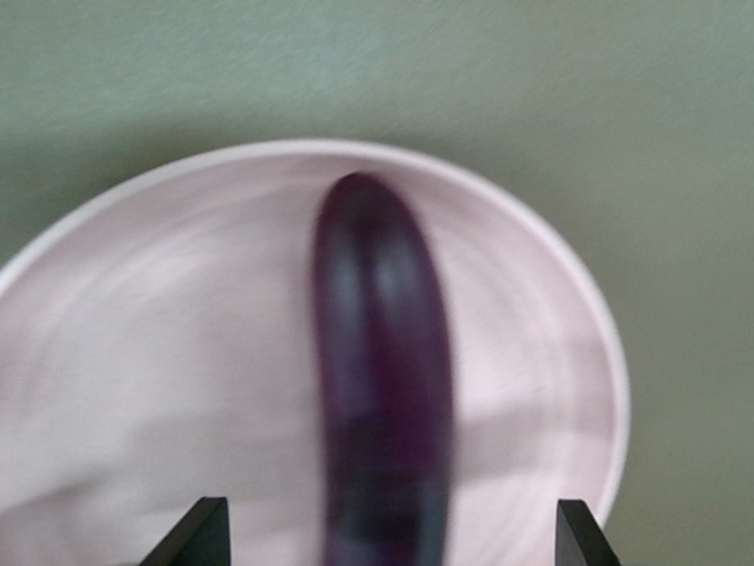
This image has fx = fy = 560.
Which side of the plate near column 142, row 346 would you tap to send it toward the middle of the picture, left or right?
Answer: left
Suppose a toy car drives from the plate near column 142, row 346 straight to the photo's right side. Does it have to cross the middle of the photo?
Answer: yes
